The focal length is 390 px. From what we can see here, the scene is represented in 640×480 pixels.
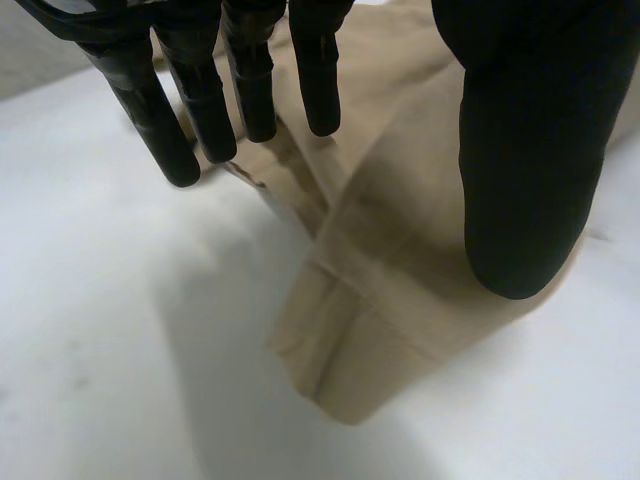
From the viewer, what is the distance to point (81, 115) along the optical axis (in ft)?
1.653

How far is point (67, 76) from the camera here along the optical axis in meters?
0.586

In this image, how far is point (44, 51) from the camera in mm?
560

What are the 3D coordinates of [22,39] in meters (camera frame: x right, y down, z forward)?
(-0.415, -0.284, 0.542)

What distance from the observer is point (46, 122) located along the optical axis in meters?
0.504

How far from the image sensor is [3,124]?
514mm

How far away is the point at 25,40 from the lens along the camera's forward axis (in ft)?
1.785

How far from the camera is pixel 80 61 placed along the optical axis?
587 mm

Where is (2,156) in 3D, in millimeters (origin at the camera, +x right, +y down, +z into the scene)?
(-379, -104, 463)

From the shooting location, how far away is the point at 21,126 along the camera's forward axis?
0.506 m

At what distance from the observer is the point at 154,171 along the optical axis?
0.417 m

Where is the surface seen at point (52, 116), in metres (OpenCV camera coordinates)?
(-0.353, -0.167, 0.511)
